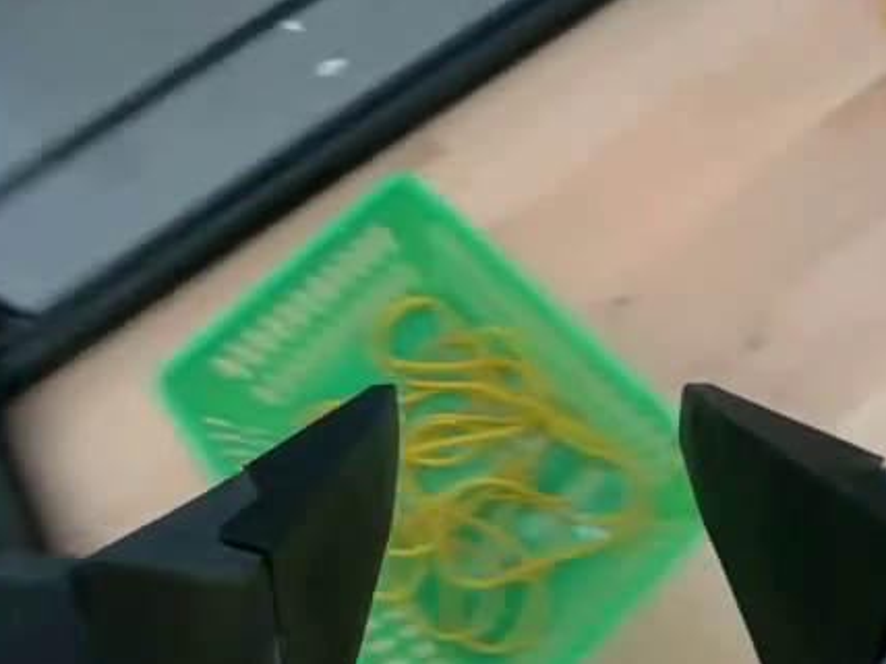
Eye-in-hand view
**Question:** Before grasping the green basket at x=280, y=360, should you move the gripper right? (yes/no)
**Answer:** No.

**Question:** find the forward offset of the green basket from the fingertips along the approach axis
Report lengths in cm.
**Answer:** Around 13.0 cm.

